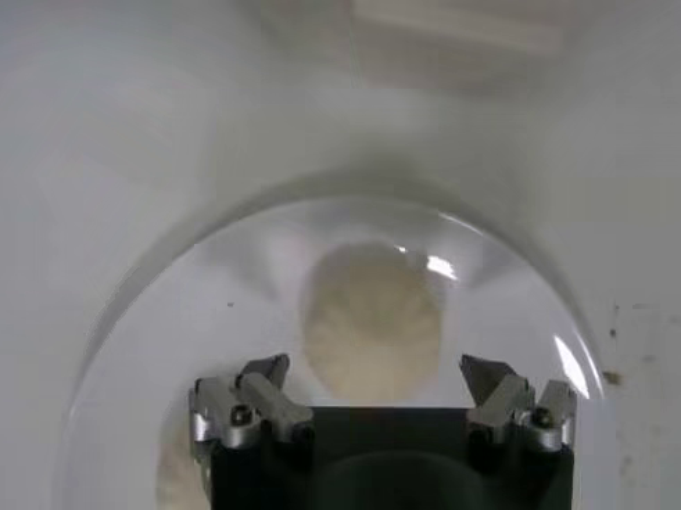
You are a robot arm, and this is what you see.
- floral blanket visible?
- No
